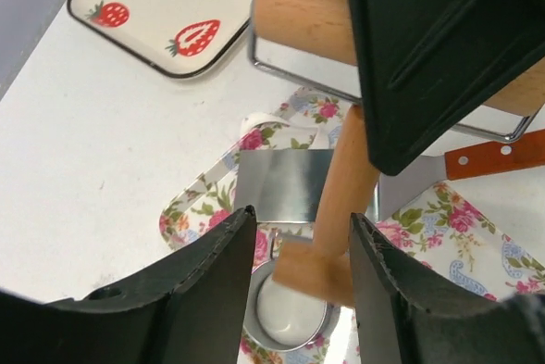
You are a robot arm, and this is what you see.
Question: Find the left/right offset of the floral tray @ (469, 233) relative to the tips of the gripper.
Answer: That's 5.2 in right.

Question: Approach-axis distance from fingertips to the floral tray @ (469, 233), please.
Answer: Something like 3.6 in.

